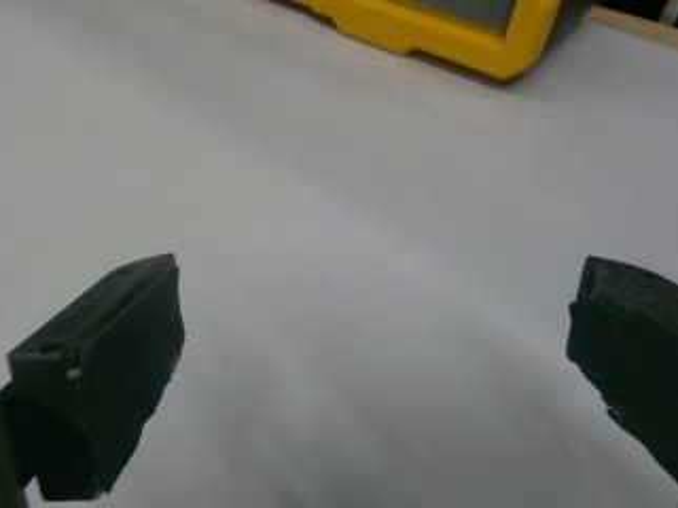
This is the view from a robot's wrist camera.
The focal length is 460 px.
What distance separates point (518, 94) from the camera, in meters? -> 0.267 m
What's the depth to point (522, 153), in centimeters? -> 23.0 cm
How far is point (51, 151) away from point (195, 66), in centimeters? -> 10.0 cm
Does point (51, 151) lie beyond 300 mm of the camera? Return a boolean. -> false
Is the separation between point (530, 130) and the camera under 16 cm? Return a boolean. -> false
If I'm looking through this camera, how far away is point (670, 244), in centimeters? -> 19.2 cm
